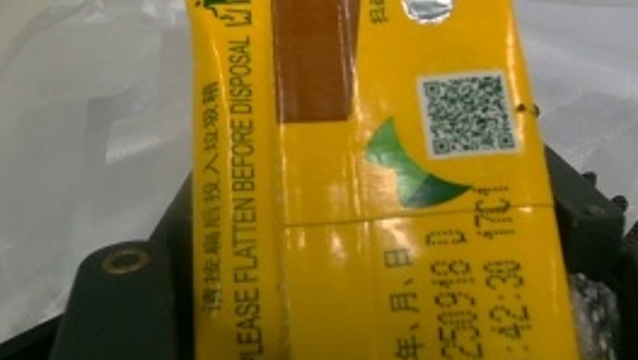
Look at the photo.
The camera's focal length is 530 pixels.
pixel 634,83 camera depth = 6.0 inches.
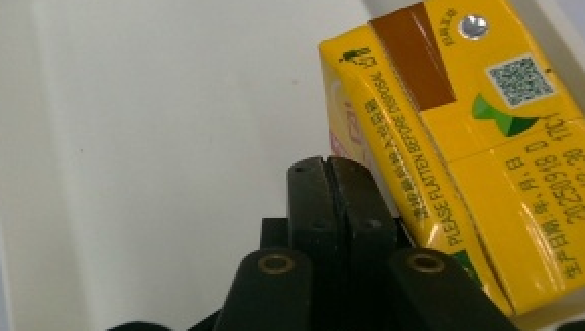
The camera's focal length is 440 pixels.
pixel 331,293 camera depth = 3.1 inches.
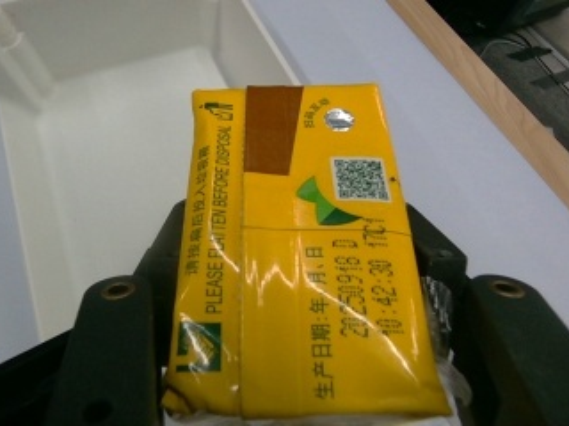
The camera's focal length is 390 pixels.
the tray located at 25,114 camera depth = 12.1 inches.
